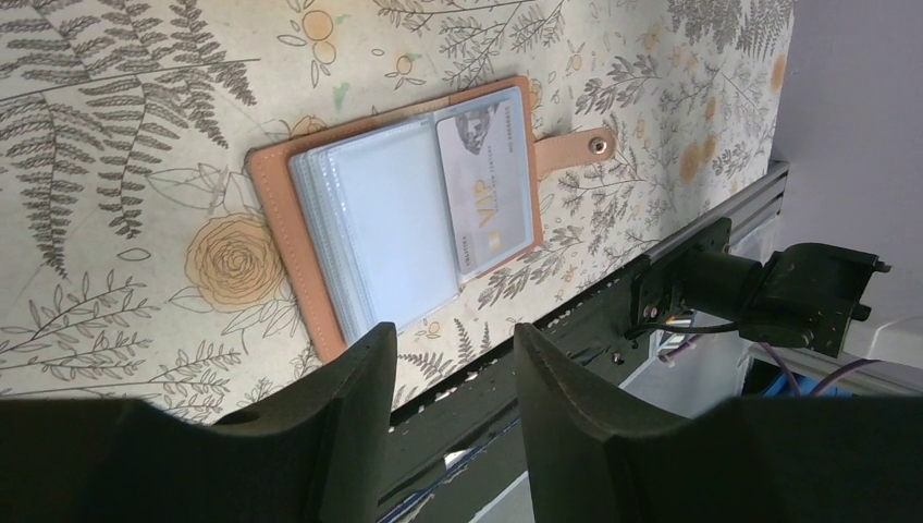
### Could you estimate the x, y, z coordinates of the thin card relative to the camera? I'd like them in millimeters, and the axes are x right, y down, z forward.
[12, -55, 252]

